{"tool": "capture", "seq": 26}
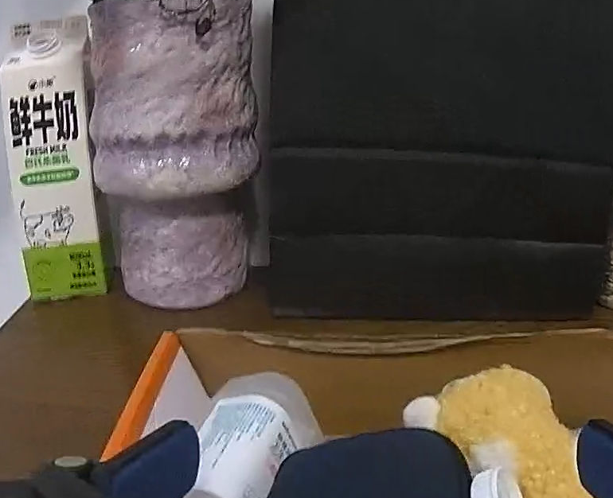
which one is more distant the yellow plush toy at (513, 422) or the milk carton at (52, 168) milk carton
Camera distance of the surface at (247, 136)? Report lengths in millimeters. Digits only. 442
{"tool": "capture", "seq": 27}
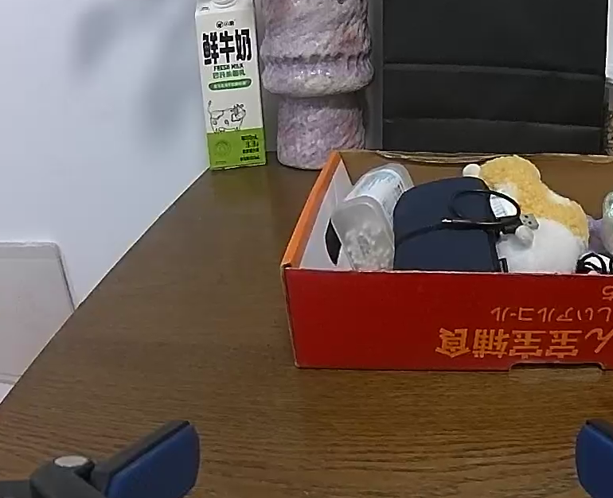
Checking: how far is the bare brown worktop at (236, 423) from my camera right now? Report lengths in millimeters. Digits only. 326
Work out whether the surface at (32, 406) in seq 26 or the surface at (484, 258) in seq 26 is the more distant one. surface at (484, 258) in seq 26
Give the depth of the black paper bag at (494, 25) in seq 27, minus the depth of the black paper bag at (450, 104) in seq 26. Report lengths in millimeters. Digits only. 203
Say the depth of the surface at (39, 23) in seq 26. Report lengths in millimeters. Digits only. 434
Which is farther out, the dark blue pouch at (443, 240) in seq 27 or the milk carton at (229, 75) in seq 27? milk carton
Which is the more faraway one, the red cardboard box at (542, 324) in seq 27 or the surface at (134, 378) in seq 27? surface at (134, 378) in seq 27
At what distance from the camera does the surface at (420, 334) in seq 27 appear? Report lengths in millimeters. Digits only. 334
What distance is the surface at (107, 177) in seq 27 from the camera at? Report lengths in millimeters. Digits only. 905
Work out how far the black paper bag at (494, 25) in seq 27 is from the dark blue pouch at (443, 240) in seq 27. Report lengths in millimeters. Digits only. 346
